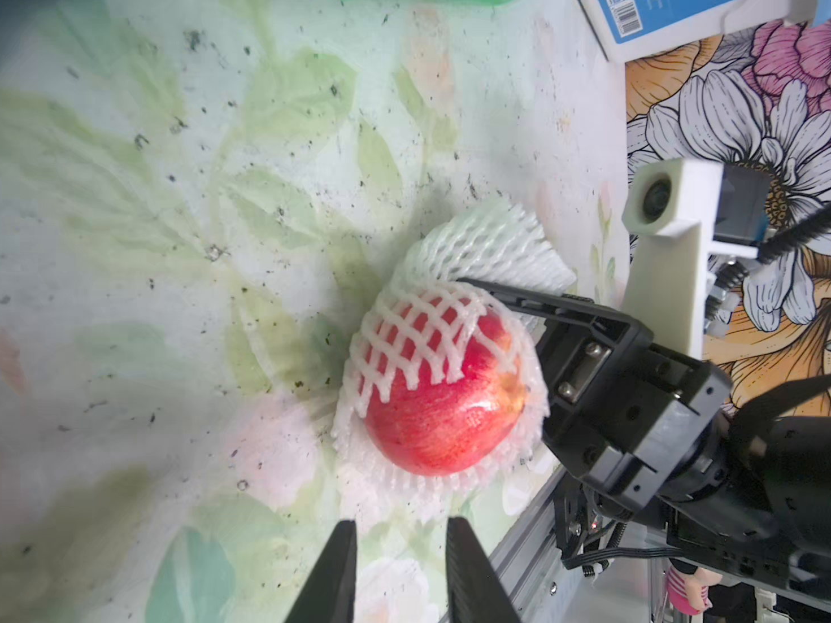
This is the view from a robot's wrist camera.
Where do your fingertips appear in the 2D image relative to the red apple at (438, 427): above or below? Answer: Below.
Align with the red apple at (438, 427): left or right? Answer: Right.
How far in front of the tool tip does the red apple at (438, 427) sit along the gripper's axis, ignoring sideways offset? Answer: 0.03 metres.
